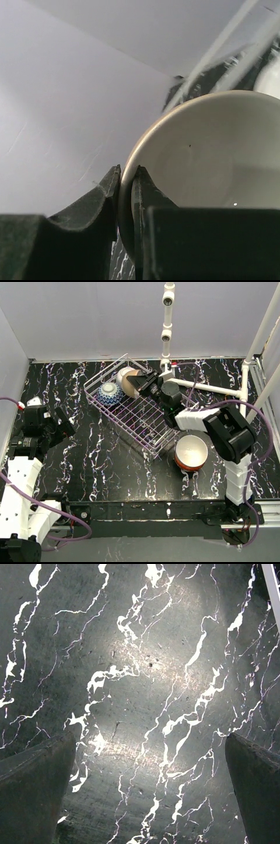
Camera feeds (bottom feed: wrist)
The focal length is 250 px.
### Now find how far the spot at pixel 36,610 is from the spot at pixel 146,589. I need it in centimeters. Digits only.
12.4

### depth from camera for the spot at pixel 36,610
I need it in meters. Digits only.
0.272

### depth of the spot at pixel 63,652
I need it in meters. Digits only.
0.283

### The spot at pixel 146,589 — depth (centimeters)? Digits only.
29.2

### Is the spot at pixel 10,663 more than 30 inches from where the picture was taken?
No.

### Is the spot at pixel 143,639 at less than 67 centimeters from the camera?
Yes.

